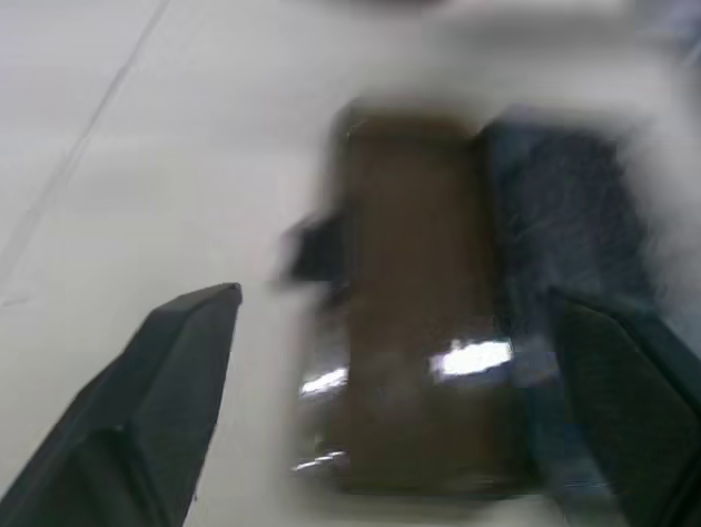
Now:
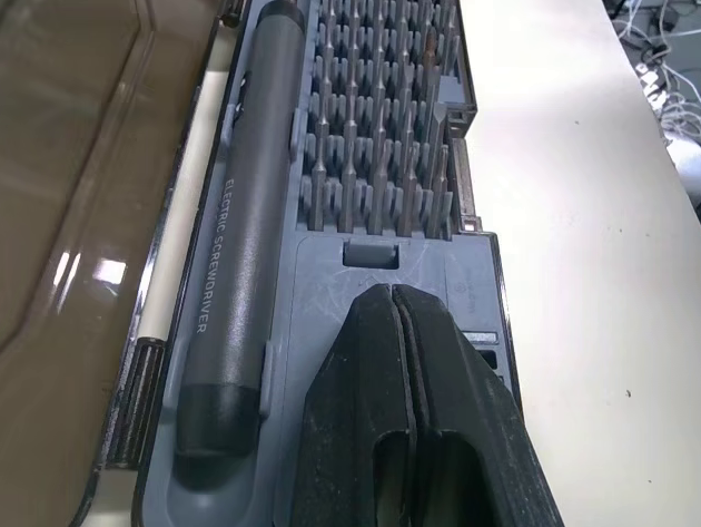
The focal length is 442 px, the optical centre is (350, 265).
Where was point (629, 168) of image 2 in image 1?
out of view
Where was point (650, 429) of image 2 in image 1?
out of view
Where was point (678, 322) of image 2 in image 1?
out of view
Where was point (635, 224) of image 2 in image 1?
out of view
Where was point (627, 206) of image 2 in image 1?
out of view
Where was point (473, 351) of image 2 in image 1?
on the gripper
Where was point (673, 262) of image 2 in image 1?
out of view
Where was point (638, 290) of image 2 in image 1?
out of view
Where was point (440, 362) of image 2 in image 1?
on the gripper
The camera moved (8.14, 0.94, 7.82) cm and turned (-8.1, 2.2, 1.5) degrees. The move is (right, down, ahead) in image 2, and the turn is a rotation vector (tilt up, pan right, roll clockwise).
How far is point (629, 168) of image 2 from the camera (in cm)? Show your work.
In image 1: out of view, so can't triangulate
Estimated depth: about 15.4 cm
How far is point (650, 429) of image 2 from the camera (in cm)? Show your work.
In image 1: out of view, so can't triangulate
Estimated depth: about 11.1 cm
